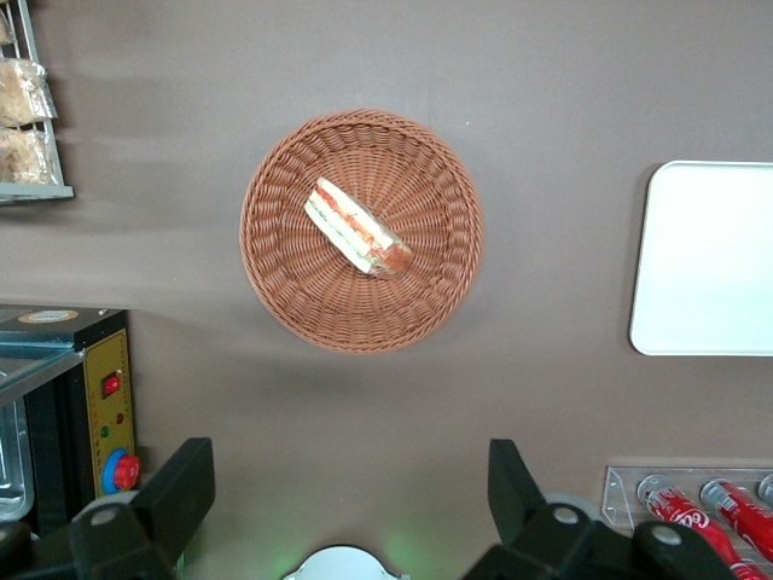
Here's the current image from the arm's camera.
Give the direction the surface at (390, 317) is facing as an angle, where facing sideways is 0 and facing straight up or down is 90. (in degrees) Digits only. 52
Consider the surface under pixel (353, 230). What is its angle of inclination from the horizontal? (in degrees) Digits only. 45
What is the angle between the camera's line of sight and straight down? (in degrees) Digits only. 11
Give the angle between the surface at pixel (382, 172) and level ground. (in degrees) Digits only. 1
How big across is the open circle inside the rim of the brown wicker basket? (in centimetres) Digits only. 27.5
